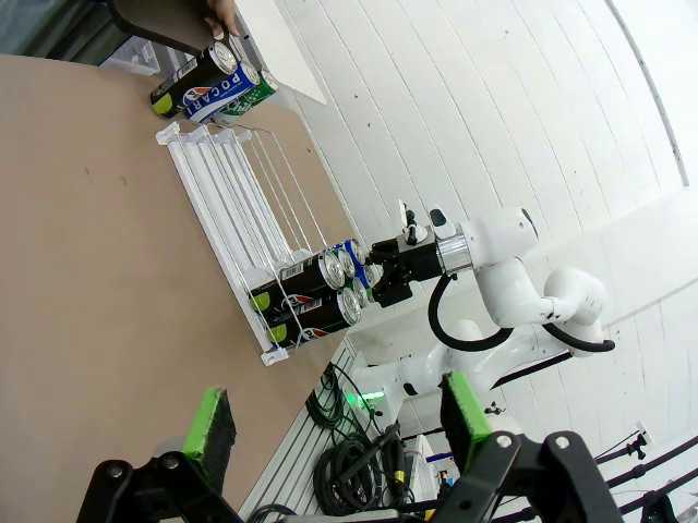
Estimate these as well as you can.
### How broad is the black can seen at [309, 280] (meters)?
0.052 m.

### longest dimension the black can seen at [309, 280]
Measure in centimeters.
14.0 cm.

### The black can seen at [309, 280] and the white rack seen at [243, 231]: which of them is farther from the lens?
The white rack.

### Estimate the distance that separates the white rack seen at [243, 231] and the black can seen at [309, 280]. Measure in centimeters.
17.0 cm.

